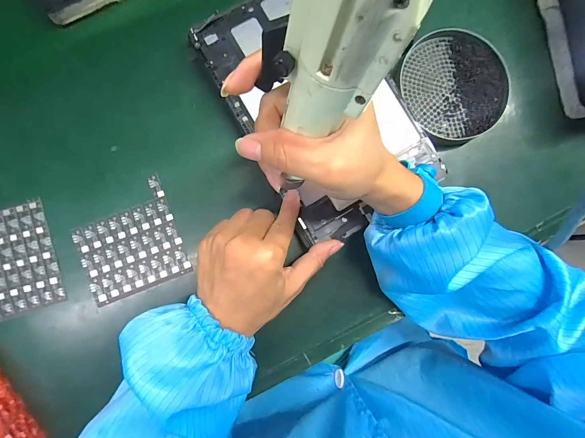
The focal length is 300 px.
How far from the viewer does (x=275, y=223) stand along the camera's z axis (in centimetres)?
24.9

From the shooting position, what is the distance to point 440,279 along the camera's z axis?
0.204 m

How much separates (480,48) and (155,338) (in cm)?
40.7

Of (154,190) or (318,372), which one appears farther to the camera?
(318,372)

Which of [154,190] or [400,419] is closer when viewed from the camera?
[400,419]

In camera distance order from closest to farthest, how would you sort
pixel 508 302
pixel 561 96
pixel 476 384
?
pixel 508 302
pixel 476 384
pixel 561 96

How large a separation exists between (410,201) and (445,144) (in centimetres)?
14.3

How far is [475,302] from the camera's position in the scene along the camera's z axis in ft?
0.844

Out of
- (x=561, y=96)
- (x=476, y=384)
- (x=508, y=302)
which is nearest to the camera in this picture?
(x=508, y=302)

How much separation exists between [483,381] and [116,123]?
43.1cm

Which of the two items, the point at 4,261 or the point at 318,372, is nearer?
the point at 4,261

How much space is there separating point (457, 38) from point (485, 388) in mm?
342

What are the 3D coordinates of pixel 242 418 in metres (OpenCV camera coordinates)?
(-0.071, 0.280, 0.414)

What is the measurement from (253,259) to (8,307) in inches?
9.80

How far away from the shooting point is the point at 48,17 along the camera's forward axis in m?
0.290

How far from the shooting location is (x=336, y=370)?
13.67 inches

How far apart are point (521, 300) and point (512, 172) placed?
0.168m

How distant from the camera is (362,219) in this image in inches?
10.97

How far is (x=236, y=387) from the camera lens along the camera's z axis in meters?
0.221

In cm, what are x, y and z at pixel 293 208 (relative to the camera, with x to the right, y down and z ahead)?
(0.1, -0.9, 26.1)

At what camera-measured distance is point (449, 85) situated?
30.8 cm

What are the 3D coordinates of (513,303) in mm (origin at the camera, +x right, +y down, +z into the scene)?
(181, 69, 242)

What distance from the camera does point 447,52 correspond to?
310 mm
